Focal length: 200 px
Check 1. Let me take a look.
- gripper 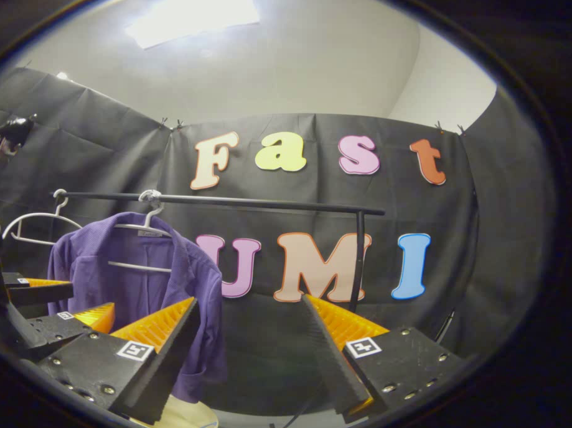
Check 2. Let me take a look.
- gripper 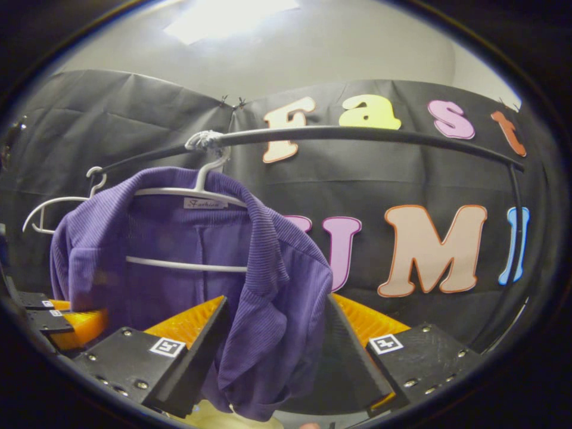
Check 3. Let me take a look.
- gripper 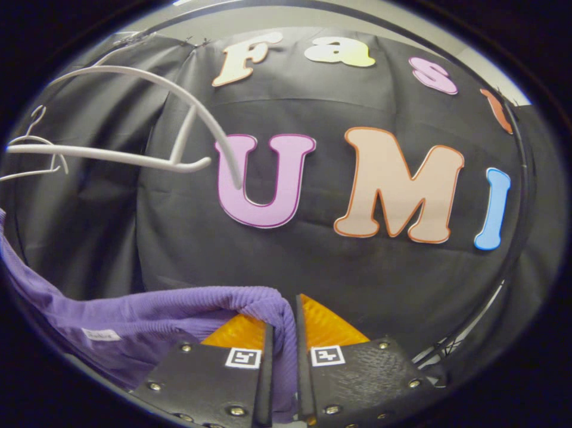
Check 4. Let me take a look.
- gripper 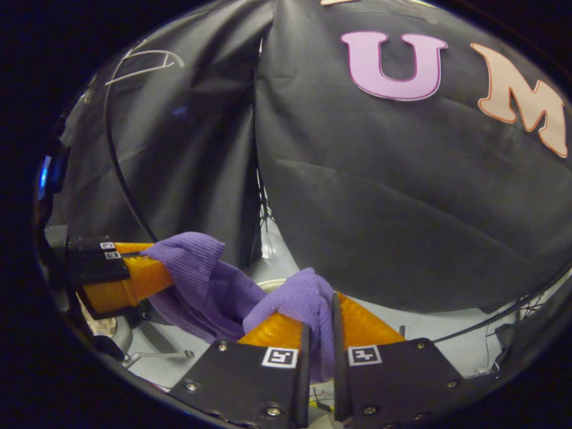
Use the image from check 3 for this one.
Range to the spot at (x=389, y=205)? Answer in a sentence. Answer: It's about 41.2 centimetres away.
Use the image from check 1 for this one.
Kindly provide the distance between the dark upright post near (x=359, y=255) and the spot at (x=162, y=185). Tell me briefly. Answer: About 105.7 centimetres apart.
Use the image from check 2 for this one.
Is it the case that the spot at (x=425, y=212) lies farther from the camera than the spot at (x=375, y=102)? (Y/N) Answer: N.
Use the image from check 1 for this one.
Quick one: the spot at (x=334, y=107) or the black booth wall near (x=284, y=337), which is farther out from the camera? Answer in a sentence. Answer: My answer is the spot at (x=334, y=107).
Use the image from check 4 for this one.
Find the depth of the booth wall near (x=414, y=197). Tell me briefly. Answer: Depth: 44.1 centimetres.
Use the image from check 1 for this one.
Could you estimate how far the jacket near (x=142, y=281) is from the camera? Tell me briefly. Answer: Maybe 32.4 centimetres.
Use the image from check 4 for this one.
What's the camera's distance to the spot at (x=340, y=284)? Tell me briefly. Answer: About 75.8 centimetres.
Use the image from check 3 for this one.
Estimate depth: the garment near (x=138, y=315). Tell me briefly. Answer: Depth: 9.9 centimetres.
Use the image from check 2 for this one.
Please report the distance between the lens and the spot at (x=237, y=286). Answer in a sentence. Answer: The camera is 21.5 centimetres from the spot at (x=237, y=286).
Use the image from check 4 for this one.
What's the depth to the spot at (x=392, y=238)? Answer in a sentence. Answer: The spot at (x=392, y=238) sits about 52.3 centimetres away.
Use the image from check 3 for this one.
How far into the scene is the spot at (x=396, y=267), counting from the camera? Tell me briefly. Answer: Maybe 43.6 centimetres.
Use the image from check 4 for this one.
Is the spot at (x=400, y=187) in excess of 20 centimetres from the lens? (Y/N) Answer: Y.
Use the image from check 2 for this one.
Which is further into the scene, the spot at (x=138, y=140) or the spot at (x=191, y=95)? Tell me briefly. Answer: The spot at (x=191, y=95), I'd say.
